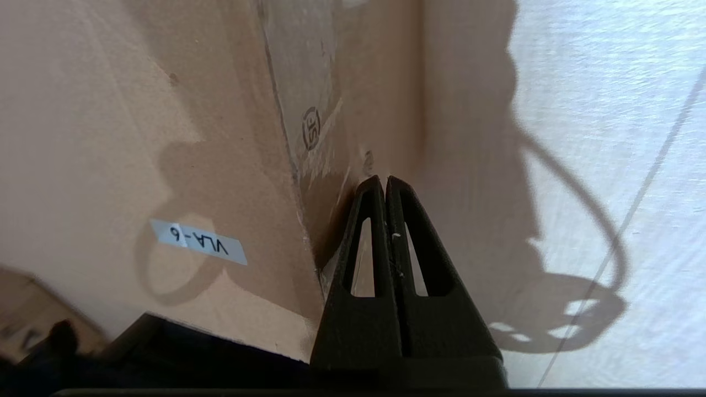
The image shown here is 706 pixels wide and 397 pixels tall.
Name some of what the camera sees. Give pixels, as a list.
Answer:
- shoebox (110, 110)

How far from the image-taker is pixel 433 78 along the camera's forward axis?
214 millimetres

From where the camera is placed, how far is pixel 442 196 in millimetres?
274
